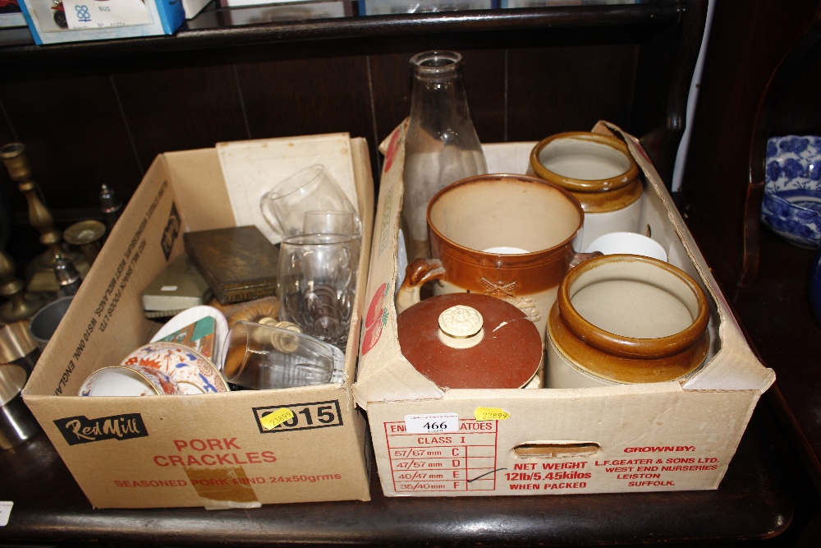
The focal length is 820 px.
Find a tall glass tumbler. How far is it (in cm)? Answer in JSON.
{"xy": [318, 283], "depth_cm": 79.5}
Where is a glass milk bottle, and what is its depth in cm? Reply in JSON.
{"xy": [436, 141], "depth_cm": 79.8}
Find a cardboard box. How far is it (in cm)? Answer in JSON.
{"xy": [544, 416], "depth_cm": 58.3}
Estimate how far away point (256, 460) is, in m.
0.63
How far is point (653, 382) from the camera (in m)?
0.57
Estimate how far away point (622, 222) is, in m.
0.74
